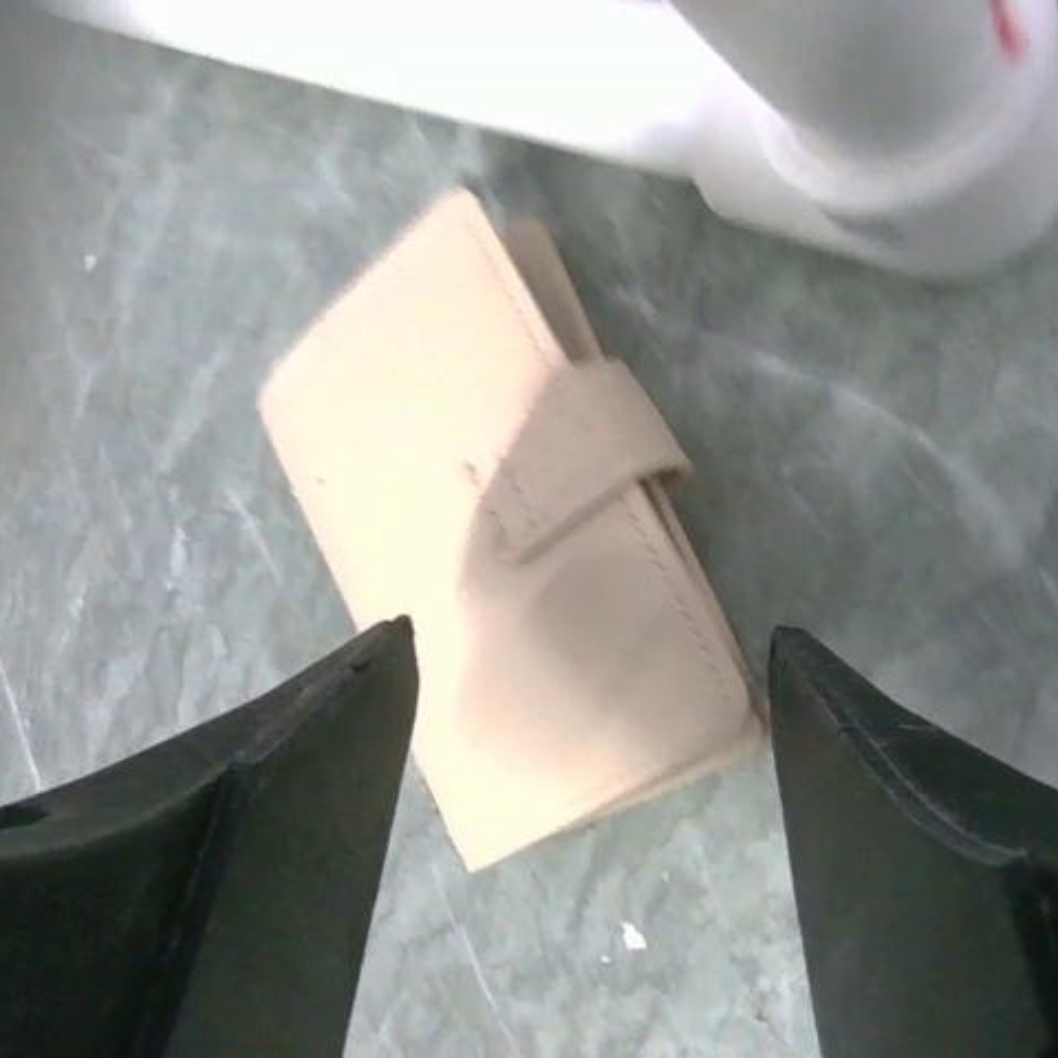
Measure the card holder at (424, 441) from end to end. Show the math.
Real size ≈ 10.9 cm
Endpoints: (388, 252), (638, 799)
Size in the image = sqrt((638 - 388)^2 + (799 - 252)^2) = 601 px
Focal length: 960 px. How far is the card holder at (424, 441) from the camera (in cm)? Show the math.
Distance = focal length * real size / size in the image = 960 * 10.9 / 601 = 17.4 cm
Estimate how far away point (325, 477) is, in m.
0.192
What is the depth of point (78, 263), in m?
0.258
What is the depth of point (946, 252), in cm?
12.5
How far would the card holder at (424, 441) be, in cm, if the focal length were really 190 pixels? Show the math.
Distance = focal length * real size / size in the image = 190 * 10.9 / 601 = 3.4 cm
